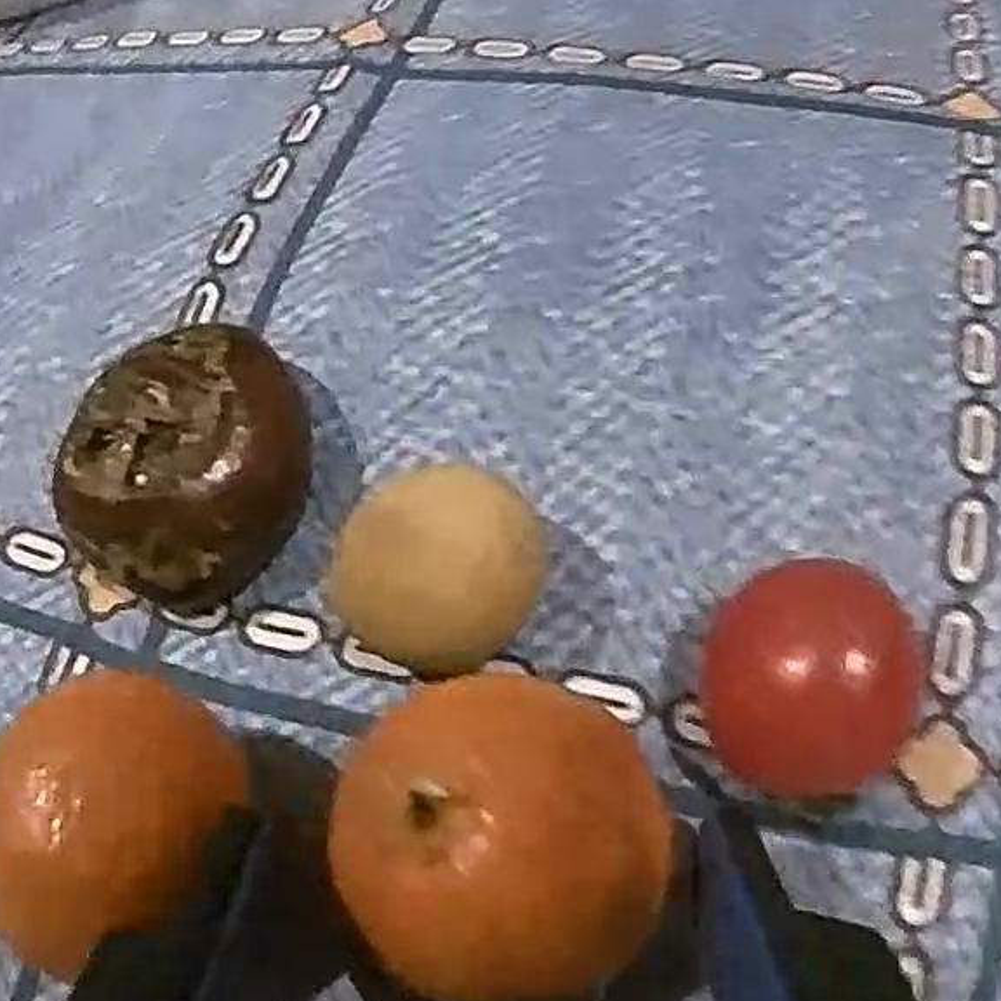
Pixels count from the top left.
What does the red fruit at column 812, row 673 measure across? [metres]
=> 0.029
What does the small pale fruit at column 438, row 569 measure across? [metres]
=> 0.027
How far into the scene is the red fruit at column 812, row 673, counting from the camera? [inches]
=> 4.7
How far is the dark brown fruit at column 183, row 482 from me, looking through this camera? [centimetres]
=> 14.6
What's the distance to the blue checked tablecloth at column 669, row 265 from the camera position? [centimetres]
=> 17.0
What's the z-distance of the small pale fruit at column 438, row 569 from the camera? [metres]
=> 0.133
